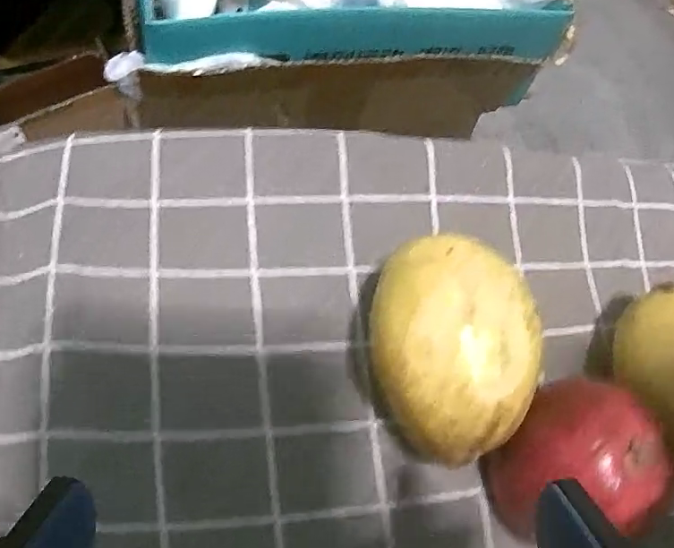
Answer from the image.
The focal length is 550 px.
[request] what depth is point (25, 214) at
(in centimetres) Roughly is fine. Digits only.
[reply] 20
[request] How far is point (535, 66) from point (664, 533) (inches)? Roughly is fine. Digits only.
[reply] 16
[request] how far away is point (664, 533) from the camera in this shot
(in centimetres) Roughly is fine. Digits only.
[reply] 21
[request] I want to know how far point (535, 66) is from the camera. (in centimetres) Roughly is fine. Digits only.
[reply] 45
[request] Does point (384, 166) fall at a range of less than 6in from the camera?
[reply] No
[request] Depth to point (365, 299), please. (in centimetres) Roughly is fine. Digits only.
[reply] 23
